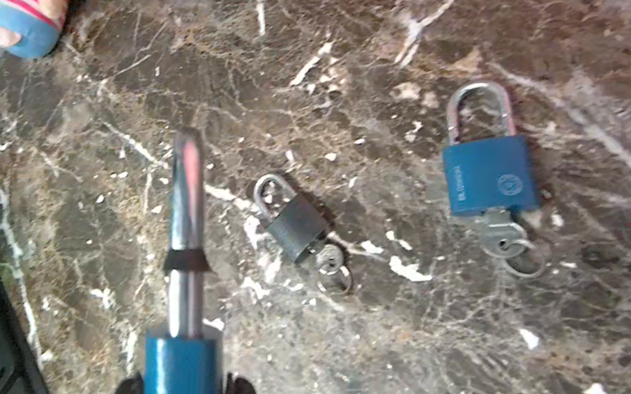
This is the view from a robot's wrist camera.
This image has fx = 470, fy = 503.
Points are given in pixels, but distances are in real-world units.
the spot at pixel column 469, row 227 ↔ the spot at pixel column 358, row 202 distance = 2.3 inches
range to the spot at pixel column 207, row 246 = 13.3 inches
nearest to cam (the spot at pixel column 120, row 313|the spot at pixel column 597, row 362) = the spot at pixel column 597, row 362
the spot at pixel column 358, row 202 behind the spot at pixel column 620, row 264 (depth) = 1.9 inches
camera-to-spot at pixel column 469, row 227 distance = 11.2 inches
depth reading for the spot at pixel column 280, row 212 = 12.2 inches
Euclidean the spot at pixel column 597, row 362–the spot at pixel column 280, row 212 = 6.3 inches
